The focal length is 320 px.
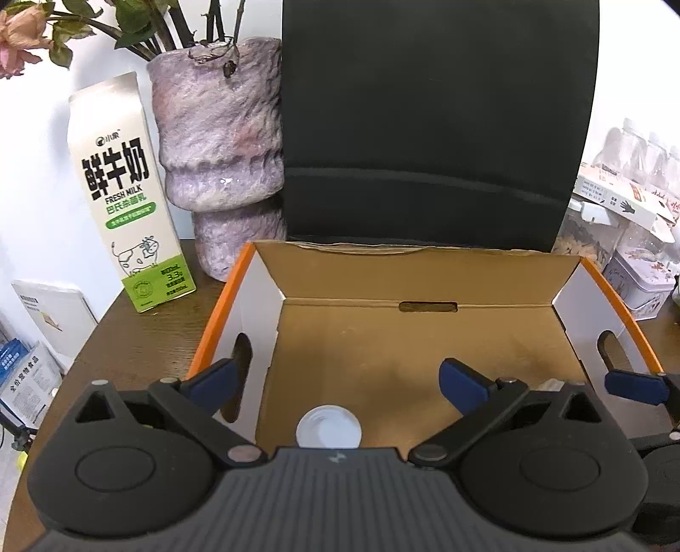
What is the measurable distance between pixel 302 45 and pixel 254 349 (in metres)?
0.229

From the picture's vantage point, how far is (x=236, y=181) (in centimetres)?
24.7

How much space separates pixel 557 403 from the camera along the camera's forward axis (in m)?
0.070

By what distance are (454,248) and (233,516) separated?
0.253 meters

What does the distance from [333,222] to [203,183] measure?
0.117 meters

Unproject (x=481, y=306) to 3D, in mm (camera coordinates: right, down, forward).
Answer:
(143, 24, 295)

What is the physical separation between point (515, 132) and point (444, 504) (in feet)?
0.819

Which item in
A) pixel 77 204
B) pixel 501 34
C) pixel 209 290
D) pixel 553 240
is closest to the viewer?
pixel 501 34

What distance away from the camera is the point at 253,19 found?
0.792ft

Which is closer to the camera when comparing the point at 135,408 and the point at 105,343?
the point at 135,408

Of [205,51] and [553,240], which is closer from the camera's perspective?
[205,51]

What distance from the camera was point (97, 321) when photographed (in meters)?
0.617

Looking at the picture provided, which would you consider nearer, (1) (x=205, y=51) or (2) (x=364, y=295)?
(1) (x=205, y=51)

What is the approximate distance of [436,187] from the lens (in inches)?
9.46

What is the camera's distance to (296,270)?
27.7cm

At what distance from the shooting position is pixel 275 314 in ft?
0.899

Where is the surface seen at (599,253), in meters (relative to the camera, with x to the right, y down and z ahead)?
(0.289, -0.032, 0.264)

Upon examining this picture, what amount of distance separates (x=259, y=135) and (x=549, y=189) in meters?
0.247

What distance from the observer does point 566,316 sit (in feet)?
0.875

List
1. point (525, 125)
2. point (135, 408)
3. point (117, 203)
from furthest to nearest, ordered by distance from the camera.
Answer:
1. point (117, 203)
2. point (525, 125)
3. point (135, 408)

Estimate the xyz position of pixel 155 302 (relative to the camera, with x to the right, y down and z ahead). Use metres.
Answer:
(-0.192, 0.021, 0.294)

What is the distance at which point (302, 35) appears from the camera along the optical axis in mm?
178

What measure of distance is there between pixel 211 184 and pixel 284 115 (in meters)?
0.083
